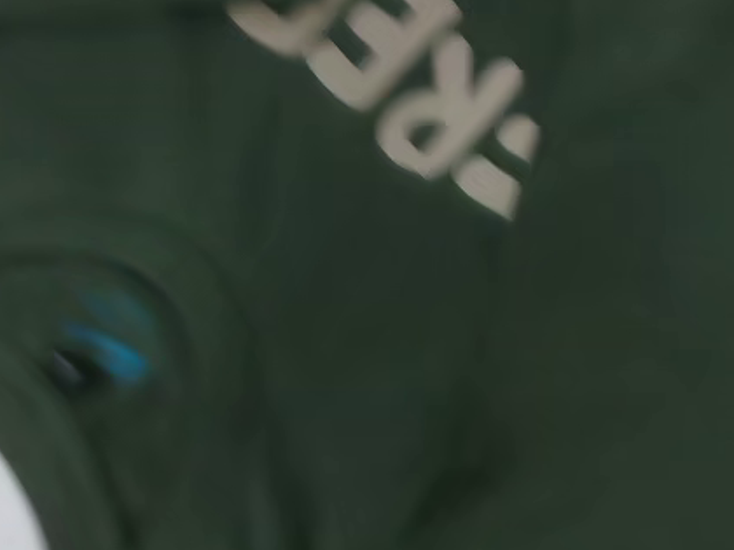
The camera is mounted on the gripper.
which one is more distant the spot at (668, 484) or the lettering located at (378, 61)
The lettering located at (378, 61).

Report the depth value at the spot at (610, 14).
Roughly 14.9 inches.

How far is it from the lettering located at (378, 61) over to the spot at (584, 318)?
Roughly 5.2 inches.

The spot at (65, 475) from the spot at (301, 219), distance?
Roughly 4.8 inches.

